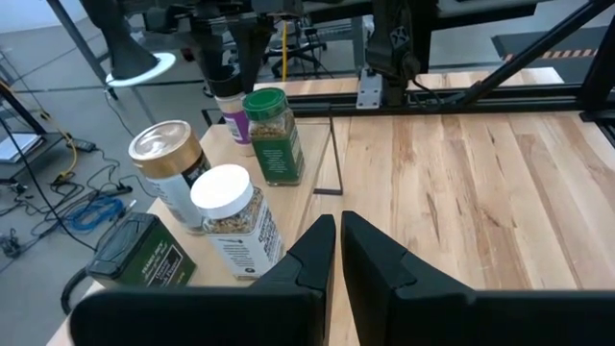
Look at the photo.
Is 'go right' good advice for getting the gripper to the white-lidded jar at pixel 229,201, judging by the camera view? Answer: no
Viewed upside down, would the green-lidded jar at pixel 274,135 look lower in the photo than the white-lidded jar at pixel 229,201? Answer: yes
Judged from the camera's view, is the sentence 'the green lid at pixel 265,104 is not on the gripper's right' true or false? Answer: true
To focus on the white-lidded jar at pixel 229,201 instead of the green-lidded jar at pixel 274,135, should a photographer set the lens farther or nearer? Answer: nearer
